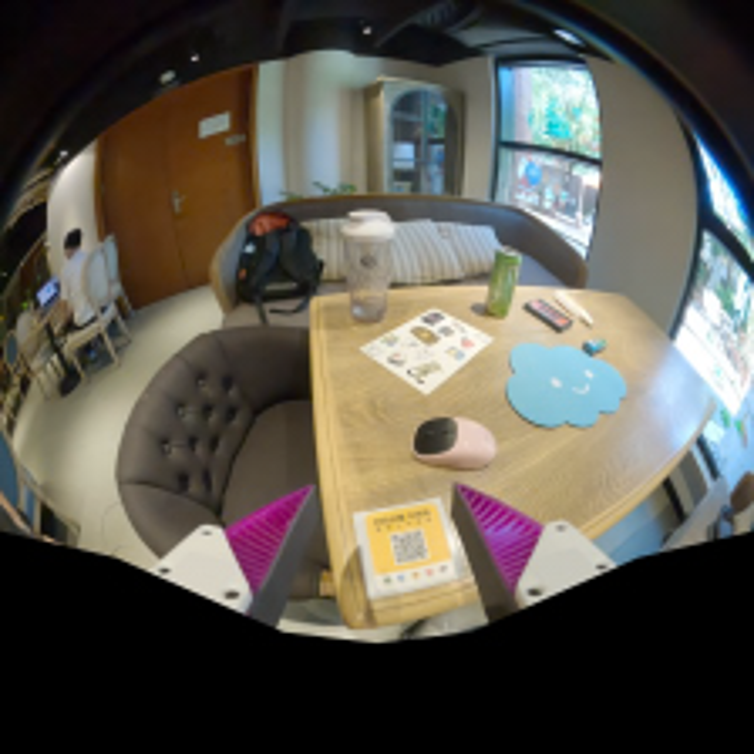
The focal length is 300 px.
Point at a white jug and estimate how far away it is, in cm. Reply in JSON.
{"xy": [368, 247], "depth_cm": 46.4}
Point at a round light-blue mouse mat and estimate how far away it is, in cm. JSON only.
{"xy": [570, 385], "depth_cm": 44.7}
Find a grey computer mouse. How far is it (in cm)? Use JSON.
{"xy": [452, 439], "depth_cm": 33.9}
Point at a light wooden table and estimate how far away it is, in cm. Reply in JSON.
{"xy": [378, 422], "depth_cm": 39.9}
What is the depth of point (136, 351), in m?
1.749
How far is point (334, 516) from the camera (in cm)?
29.9
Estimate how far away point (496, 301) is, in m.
0.589
